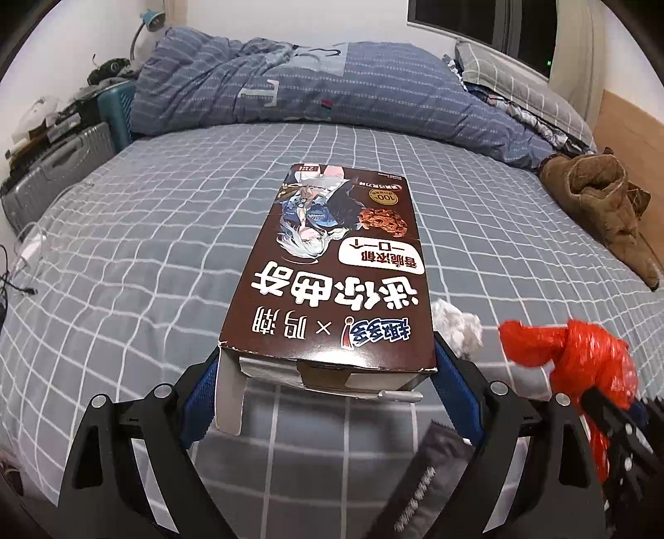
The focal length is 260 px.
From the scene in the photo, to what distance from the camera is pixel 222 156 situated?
475mm

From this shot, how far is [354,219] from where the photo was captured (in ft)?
0.47

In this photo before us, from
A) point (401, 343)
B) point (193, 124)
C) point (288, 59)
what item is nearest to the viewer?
point (401, 343)

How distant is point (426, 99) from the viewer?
0.56 meters

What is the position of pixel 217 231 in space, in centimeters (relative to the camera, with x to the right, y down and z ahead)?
(-13.2, -4.8, 27.9)

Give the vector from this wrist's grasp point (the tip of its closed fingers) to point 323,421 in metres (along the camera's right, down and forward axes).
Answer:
(-0.004, 0.066, 0.022)

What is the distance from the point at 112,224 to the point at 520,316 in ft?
1.84

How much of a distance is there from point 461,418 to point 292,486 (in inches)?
4.65

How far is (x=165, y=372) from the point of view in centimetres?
15.4

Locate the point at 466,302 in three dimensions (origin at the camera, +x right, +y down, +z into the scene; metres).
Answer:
(0.136, 0.029, 0.226)

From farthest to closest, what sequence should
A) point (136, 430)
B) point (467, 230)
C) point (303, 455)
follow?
point (467, 230), point (303, 455), point (136, 430)

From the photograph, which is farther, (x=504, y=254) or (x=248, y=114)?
(x=248, y=114)

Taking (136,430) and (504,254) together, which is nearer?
(136,430)

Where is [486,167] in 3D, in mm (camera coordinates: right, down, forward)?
(429, -288, 560)

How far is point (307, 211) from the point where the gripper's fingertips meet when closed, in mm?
73

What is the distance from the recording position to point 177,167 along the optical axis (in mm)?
438

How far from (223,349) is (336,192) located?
0.380 feet

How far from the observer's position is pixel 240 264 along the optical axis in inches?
9.59

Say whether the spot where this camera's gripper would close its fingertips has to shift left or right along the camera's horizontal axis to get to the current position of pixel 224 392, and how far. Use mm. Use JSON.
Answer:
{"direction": "left", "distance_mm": 43}

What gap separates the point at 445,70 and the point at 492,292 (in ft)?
2.54

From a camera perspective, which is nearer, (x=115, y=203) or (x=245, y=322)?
(x=245, y=322)

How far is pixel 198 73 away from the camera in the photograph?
53.1 cm

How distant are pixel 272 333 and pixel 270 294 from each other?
0.060 ft

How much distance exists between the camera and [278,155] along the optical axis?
0.48 metres

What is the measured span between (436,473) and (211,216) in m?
0.36

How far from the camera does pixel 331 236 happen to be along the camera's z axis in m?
0.13

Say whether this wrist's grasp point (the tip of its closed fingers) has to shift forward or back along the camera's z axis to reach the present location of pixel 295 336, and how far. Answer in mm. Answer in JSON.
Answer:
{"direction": "back", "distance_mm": 35}
